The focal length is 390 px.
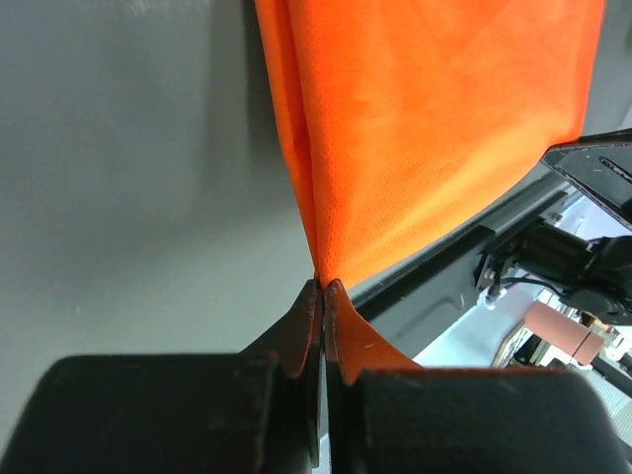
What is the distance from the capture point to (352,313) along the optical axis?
10.5 centimetres

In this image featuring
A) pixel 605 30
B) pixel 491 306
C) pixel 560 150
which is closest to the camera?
pixel 560 150

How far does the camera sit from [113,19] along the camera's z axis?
0.103 metres

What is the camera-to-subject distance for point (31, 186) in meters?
0.110

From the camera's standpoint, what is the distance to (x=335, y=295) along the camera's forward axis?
4.71 inches

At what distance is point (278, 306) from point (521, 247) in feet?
1.114

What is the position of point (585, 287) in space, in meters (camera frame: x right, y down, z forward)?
(0.270, 0.051, 0.390)

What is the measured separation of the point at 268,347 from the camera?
0.271ft

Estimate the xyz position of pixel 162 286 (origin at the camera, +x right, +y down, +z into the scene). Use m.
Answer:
(-0.065, 0.020, 0.159)

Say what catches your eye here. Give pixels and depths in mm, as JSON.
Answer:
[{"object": "fabric", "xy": [415, 118], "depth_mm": 155}]

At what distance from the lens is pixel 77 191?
0.119m

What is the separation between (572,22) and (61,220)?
281 millimetres

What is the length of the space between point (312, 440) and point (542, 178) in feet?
1.510

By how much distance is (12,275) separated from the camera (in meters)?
0.118

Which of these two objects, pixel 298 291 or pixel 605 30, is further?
pixel 605 30

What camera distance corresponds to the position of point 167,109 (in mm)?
125

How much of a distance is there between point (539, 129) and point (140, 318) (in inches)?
9.52

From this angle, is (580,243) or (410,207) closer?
(410,207)
